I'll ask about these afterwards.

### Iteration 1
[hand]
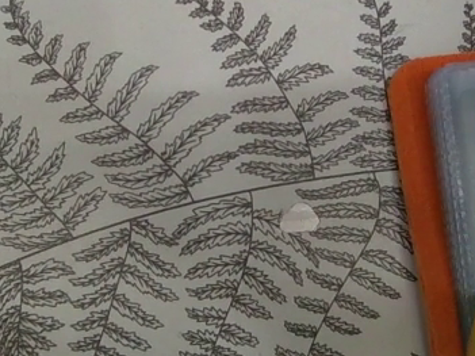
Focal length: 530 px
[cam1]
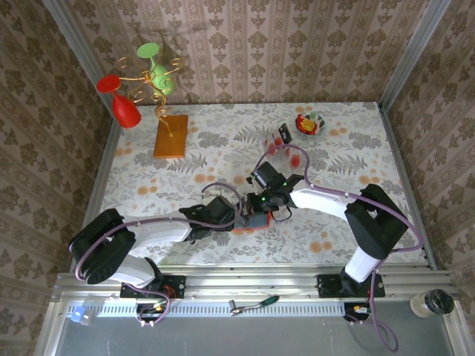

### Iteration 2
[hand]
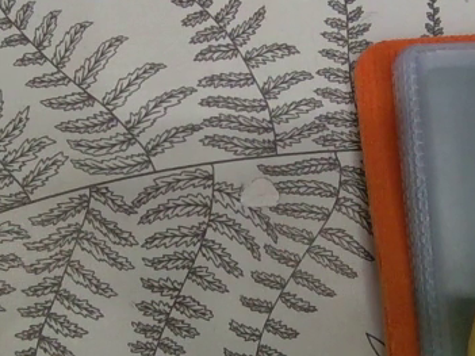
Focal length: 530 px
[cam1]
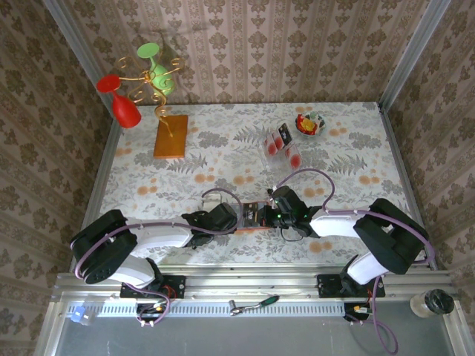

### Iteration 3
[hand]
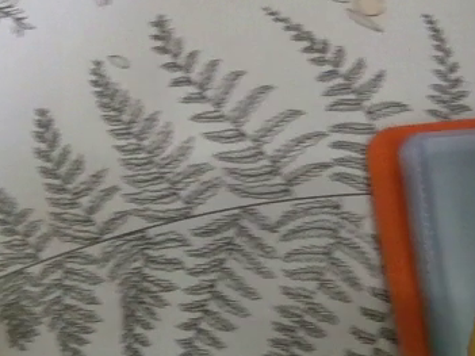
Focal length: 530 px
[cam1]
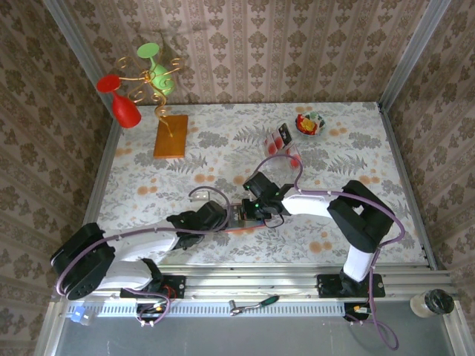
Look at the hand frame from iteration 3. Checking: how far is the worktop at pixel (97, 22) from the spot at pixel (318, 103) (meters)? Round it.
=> 0.06
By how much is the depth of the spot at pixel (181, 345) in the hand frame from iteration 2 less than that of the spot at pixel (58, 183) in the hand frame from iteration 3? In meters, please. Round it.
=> 0.02
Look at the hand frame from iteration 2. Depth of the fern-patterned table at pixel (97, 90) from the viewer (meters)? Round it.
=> 0.10
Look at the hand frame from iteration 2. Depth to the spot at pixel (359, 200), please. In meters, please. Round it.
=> 0.11
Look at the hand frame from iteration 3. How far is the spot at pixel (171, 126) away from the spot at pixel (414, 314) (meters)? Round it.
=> 0.07
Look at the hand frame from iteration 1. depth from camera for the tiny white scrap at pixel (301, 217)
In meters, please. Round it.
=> 0.11
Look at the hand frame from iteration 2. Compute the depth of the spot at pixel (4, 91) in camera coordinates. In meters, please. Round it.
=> 0.10
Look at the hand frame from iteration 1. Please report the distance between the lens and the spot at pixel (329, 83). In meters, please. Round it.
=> 0.11
